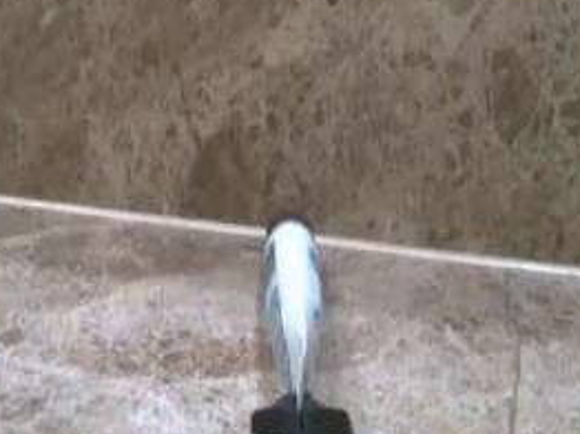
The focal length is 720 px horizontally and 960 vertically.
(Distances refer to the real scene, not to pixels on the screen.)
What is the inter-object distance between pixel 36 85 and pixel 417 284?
0.193 meters

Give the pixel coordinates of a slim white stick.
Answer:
(293, 304)

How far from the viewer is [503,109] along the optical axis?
302 mm

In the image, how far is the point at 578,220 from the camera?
1.011ft

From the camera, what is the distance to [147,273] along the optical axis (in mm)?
307

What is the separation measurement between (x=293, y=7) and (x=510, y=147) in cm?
10.2

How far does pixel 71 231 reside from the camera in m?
0.335

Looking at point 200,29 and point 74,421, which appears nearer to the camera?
point 74,421

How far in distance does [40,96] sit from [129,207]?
0.193 feet

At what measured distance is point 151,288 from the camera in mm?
295

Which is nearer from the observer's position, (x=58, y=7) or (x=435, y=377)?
(x=435, y=377)

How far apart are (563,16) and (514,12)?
19 mm

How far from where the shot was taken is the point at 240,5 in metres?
0.313

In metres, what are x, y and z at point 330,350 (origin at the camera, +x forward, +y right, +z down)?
(0.264, 0.014, 0.037)

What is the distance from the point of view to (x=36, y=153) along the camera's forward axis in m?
0.351

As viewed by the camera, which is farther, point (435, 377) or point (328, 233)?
point (328, 233)

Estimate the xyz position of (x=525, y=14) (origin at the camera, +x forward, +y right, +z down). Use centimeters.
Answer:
(29.1, 9.4, -6.1)

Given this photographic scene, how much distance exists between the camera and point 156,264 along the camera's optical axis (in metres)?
0.311
